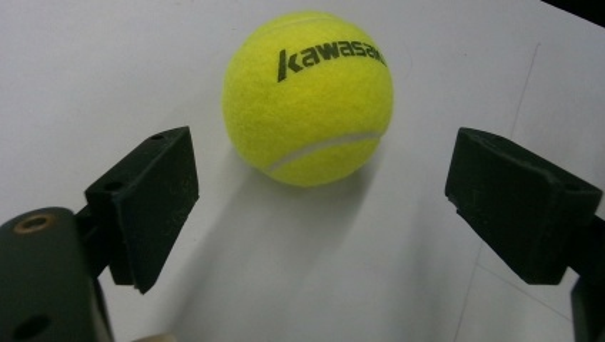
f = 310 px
Input: The tennis ball width? Write numbers in words.
Output: six centimetres
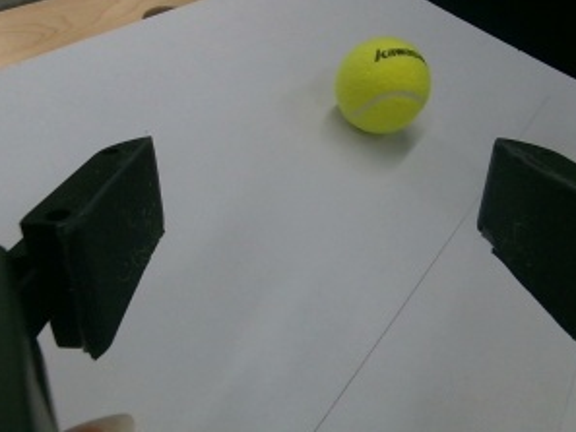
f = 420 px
Input: The ball width? Write numbers in words.
Output: six centimetres
